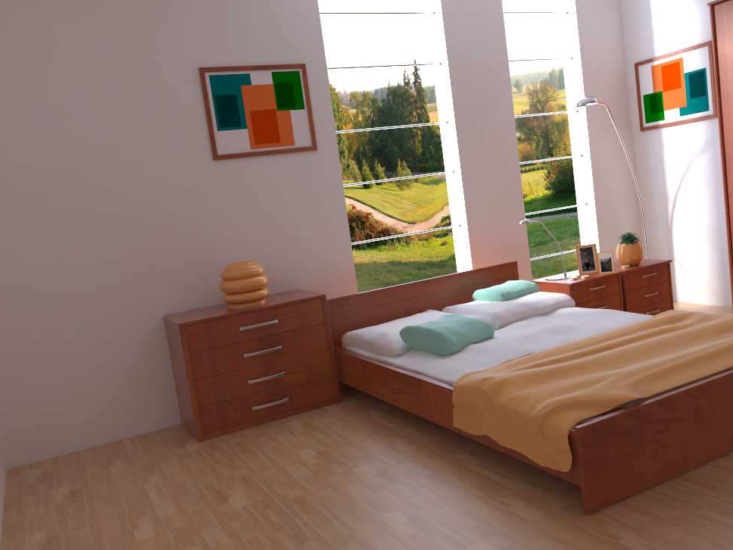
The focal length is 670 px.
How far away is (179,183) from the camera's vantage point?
373 cm

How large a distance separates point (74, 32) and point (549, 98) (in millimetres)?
4860

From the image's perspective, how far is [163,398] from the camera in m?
3.74

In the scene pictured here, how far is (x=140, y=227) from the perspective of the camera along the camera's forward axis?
3.64 m

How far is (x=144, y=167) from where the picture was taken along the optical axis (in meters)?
3.64

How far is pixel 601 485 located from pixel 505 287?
6.52ft

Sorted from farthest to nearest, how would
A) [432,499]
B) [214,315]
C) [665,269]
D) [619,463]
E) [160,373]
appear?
1. [665,269]
2. [160,373]
3. [214,315]
4. [432,499]
5. [619,463]

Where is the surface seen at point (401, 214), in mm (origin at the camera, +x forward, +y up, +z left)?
(6701, 608, -351)

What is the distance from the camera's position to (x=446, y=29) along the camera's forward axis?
4475mm

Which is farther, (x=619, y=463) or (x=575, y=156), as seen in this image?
(x=575, y=156)

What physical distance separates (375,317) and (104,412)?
1599 millimetres

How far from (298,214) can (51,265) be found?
4.58 ft

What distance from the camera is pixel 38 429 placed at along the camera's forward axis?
346cm

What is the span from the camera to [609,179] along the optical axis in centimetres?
520

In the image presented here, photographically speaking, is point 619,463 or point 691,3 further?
point 691,3

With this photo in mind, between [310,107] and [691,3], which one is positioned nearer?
[310,107]

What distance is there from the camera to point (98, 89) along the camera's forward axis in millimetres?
3517

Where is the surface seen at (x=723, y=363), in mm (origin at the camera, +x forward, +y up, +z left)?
(2567, -336, -1358)

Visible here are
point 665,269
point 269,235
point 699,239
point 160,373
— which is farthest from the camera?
point 699,239

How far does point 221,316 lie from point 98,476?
3.09 feet

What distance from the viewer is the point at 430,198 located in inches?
267

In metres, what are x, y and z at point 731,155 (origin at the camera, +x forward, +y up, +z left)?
(4.11, 0.73, -2.23)

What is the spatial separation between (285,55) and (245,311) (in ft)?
5.16
